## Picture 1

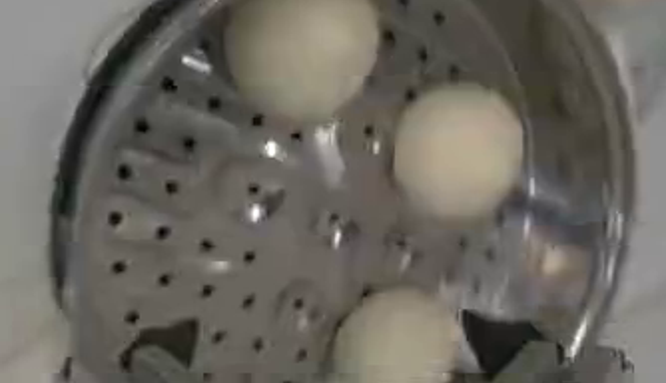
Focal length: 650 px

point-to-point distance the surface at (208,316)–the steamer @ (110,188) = 89 mm.
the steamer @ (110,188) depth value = 303 mm.
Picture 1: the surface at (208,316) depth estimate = 345 mm.
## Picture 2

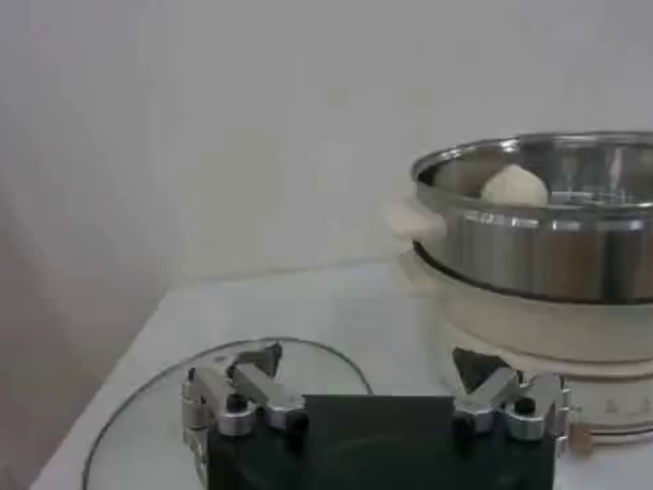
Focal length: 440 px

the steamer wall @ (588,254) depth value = 290 mm.
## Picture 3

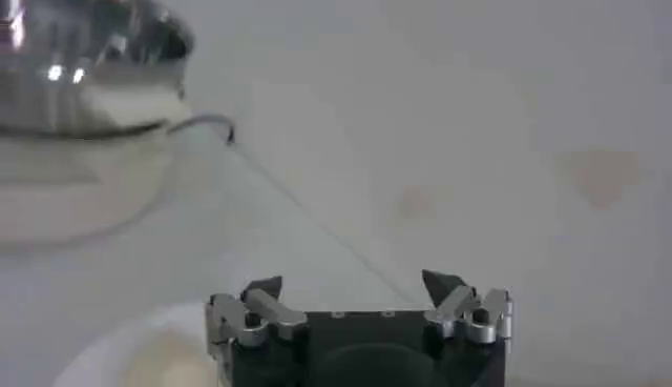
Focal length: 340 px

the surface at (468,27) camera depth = 410 mm.
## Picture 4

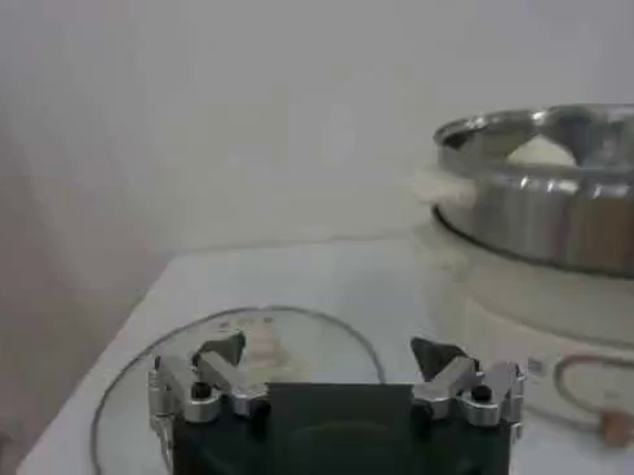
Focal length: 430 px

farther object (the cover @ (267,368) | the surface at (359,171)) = The surface at (359,171).
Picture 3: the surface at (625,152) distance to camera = 364 mm.
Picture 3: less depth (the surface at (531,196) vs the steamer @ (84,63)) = The steamer @ (84,63).
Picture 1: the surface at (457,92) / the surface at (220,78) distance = 132 mm.
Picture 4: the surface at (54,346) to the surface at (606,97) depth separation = 258 mm.
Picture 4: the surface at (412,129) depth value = 669 mm.
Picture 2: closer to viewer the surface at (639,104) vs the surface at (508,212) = The surface at (508,212).
